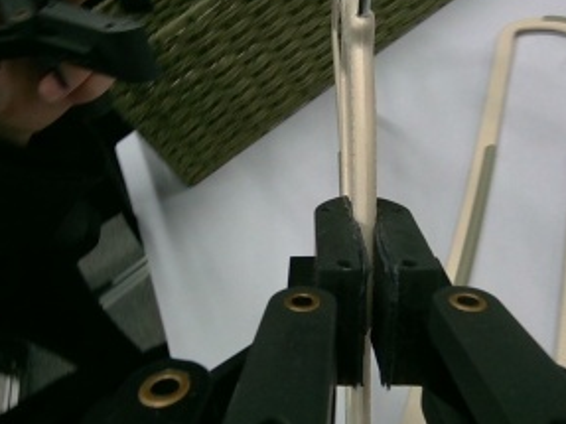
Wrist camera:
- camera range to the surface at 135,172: 46.0 cm.
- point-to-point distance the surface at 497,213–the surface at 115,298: 131.6 cm.
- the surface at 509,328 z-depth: 6.2 cm.
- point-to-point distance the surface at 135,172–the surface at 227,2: 21.2 cm.
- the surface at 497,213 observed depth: 22.4 cm.
